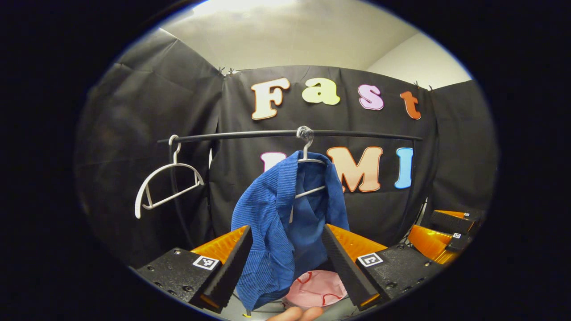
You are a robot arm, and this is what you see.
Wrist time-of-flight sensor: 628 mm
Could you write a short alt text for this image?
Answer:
Fisheye view of a robot gripper in front of a blue garment hanging on a black rail.
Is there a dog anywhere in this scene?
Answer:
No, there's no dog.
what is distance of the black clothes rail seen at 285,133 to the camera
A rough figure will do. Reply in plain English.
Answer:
Roughly 34 centimetres from the viewpoint.
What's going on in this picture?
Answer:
A blue garment and an empty white hanger hang from a dark rail in front of black cloth with colorful letters, with black and orange gripper jaws and some fingertips in the foreground.
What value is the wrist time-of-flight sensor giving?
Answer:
The wrist time-of-flight sensor reads 628 mm.
